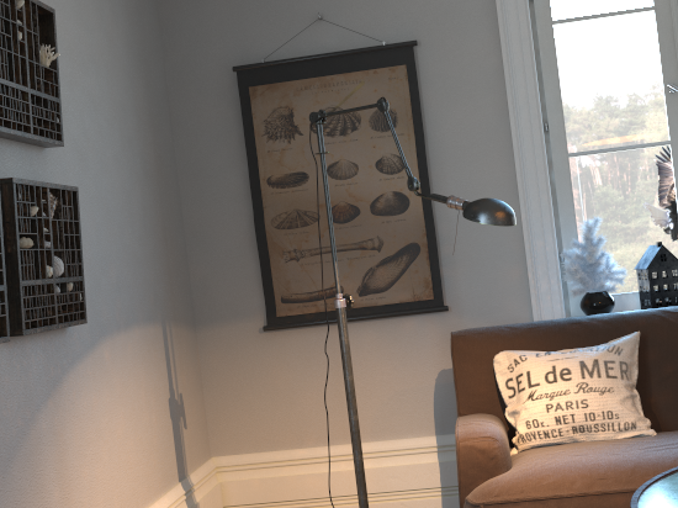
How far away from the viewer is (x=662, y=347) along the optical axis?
387 centimetres

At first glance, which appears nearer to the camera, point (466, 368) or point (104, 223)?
point (104, 223)

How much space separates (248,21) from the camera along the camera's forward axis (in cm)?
469

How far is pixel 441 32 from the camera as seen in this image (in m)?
4.59

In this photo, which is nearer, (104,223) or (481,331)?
(104,223)

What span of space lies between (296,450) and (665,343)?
64.6 inches

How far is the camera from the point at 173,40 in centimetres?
474

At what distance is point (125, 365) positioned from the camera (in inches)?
148

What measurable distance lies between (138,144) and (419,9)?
132 cm

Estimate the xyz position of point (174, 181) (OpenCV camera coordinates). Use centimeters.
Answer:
(-70, -31, 467)

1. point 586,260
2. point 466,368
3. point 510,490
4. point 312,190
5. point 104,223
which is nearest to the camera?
point 510,490

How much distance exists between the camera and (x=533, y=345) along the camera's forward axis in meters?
3.94

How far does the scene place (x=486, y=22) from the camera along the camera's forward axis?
456cm

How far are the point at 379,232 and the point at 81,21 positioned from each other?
1519mm

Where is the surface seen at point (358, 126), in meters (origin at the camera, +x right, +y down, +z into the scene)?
(0.08, -0.54, 4.59)

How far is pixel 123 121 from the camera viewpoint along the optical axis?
13.4 feet

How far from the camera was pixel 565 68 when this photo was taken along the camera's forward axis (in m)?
4.57

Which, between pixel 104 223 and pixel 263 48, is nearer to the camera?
pixel 104 223

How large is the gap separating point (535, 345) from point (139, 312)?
4.73 ft

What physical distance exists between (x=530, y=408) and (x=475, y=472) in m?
0.41

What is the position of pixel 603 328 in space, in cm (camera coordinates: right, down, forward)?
(95, 27, 393)

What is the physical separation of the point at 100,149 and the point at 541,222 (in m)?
1.84

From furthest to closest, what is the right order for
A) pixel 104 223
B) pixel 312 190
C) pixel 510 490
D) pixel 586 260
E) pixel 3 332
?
pixel 312 190 > pixel 586 260 > pixel 104 223 > pixel 510 490 > pixel 3 332
